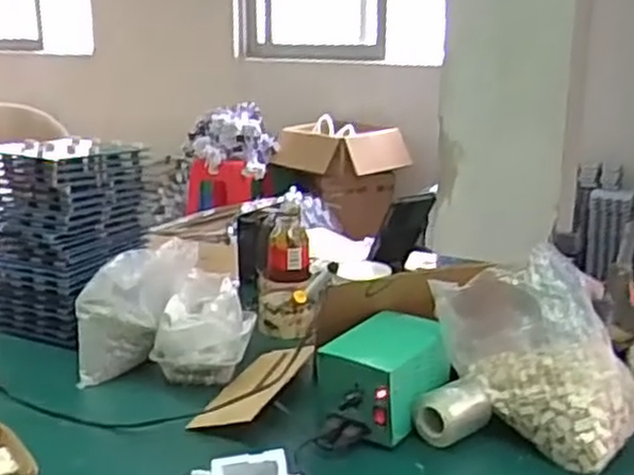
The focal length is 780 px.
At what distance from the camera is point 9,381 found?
1.03 m

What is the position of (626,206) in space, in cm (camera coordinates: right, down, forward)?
(97.3, -9.9, 249.8)

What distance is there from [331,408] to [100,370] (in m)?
0.29

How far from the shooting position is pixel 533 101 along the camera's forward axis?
182.4 cm

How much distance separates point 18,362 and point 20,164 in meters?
0.26

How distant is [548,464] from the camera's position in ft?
2.48

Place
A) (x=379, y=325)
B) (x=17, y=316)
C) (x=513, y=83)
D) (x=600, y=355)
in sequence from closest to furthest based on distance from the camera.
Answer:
(x=600, y=355) < (x=379, y=325) < (x=17, y=316) < (x=513, y=83)

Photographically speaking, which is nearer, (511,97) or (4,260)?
(4,260)

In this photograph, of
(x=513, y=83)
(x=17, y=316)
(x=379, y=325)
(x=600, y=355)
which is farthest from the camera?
(x=513, y=83)

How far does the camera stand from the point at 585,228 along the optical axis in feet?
8.48

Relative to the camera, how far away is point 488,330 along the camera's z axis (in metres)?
0.87

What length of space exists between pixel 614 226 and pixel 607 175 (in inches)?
6.85

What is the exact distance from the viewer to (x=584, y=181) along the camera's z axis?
259.1cm

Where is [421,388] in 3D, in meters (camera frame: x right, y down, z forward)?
(0.107, 0.155, 0.806)

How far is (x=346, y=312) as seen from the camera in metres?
0.87

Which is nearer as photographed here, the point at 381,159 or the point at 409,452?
the point at 409,452

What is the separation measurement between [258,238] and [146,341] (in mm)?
305

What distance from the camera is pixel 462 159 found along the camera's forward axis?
2027 millimetres

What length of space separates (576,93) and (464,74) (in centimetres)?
27.5

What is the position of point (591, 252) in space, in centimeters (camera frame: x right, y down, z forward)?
(88.0, 5.0, 253.6)

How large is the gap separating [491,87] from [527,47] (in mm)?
140

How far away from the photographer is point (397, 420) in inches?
30.74
